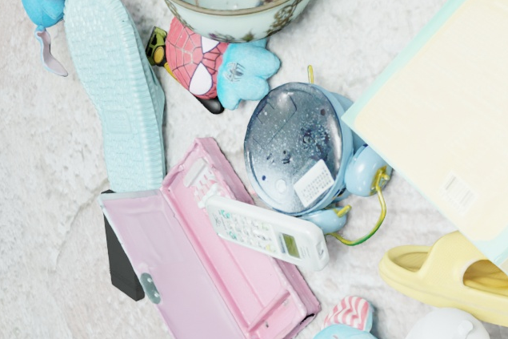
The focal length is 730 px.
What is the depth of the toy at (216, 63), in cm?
73.9
